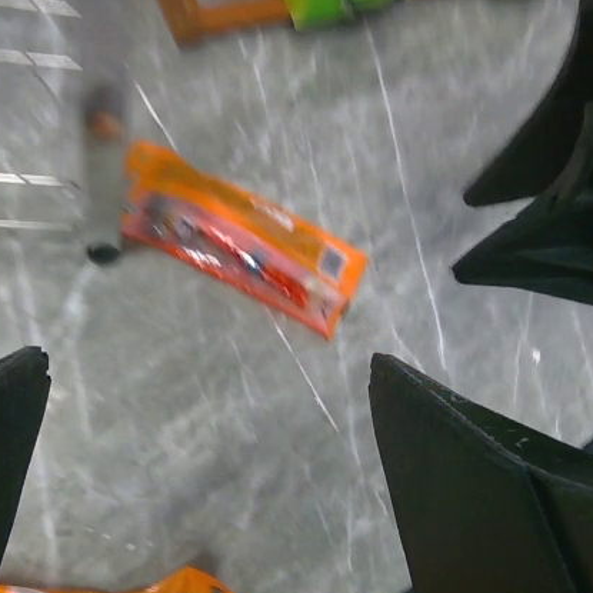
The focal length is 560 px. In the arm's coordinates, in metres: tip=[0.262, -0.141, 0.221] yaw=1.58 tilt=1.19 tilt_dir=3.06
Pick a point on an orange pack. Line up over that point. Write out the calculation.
Orange pack: pixel (236, 236)
Going straight down, the gripper lands at: (142, 423)
Offset right in the image ≈ 0.053 m
Offset up in the image ≈ 0.124 m
Image right, in the arm's axes = (cos(yaw), sin(yaw)) = (cos(1.58), sin(1.58)) = (-0.009, 1.000)
Image up, in the arm's axes = (-sin(yaw), cos(yaw)) = (-1.000, -0.009)
Move = offset right × image right + offset up × image up = 0.053 × (-0.009, 1.000) + 0.124 × (-1.000, -0.009) = (-0.124, 0.052) m
New position = tip + move = (0.262, -0.141) + (-0.124, 0.052) = (0.138, -0.089) m
Length of the move = √((-0.124)² + 0.052²) = 0.134 m
Lined up before moving (within 0.02 m)? 0.134 ≥ 0.02, so no
